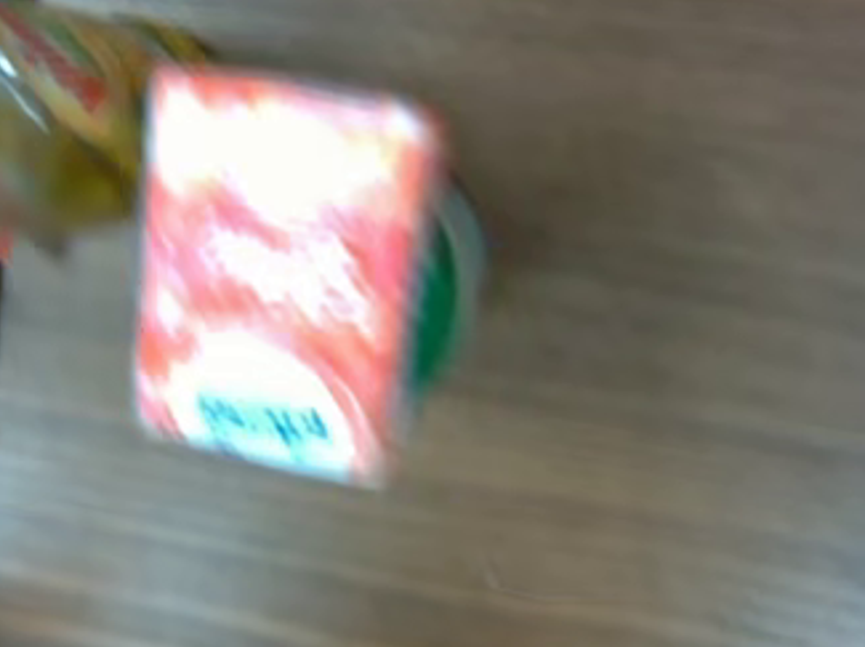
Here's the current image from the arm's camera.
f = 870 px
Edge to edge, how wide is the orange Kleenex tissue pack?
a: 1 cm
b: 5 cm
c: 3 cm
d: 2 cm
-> b
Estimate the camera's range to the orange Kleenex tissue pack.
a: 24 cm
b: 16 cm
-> b
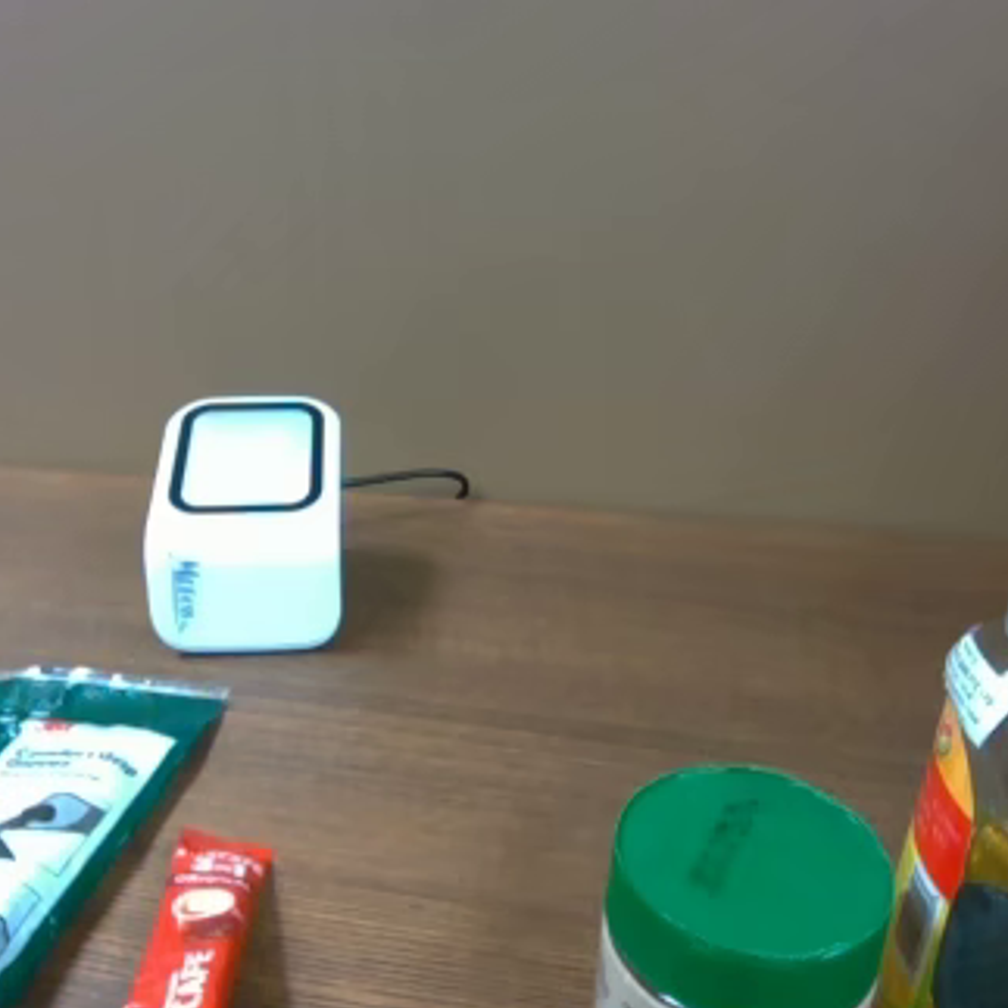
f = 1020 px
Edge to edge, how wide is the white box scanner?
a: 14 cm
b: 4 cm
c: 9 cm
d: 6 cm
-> c
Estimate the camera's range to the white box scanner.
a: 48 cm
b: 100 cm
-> a
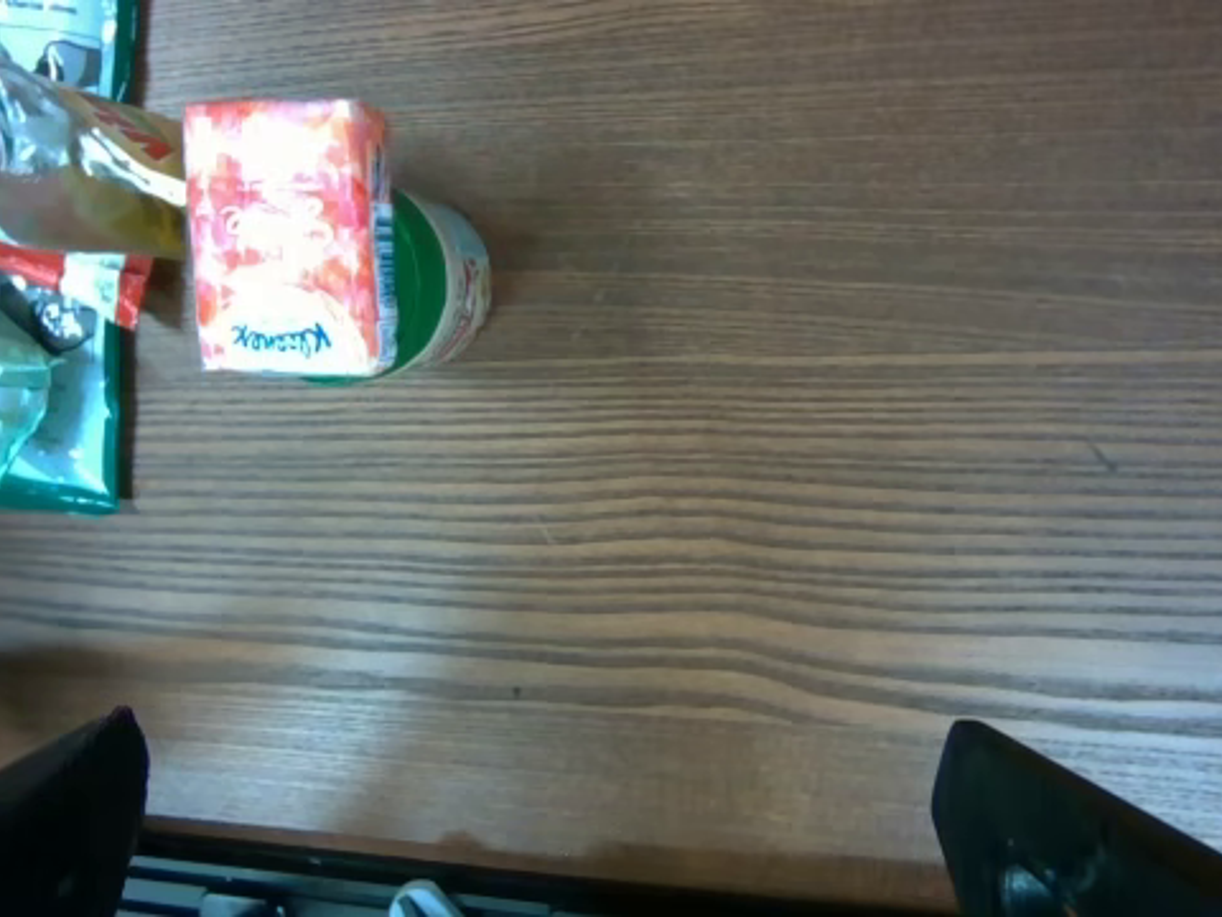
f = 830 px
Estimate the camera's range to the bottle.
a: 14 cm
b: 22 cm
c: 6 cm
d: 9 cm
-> b
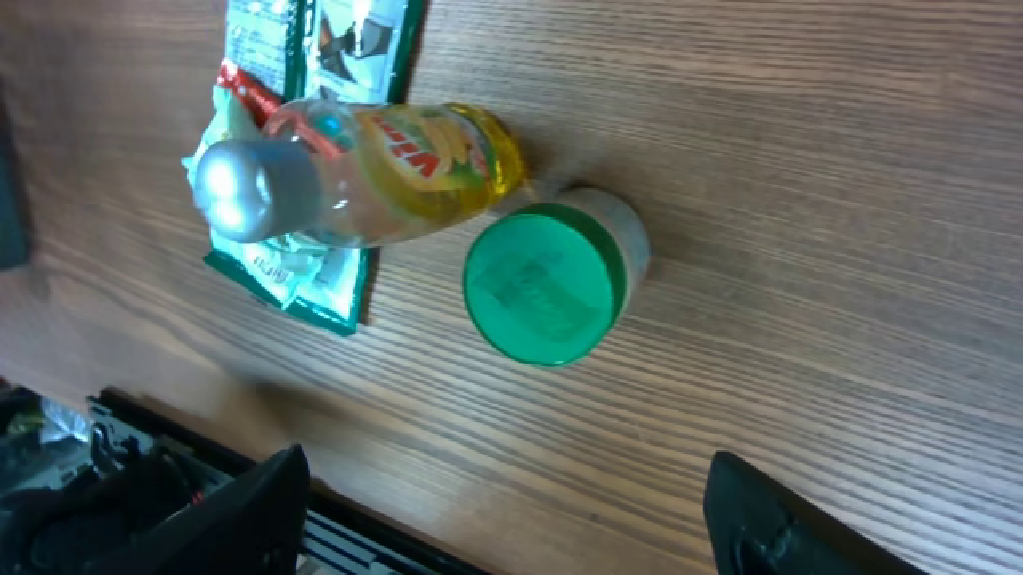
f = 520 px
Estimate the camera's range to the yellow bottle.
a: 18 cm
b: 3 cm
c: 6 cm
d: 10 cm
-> a
